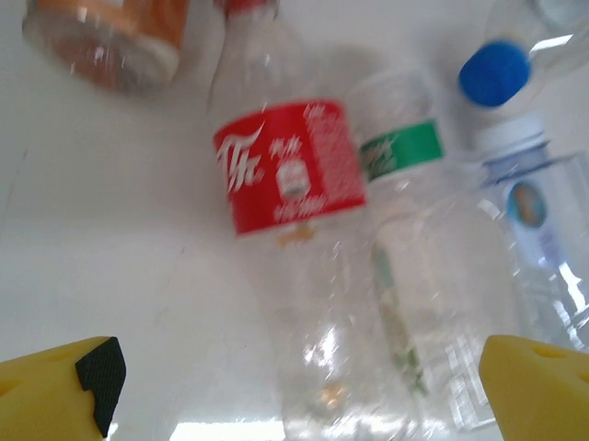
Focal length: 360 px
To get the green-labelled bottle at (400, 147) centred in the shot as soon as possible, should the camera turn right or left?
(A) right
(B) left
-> (A) right
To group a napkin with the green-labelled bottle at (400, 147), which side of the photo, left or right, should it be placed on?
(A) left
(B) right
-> (B) right
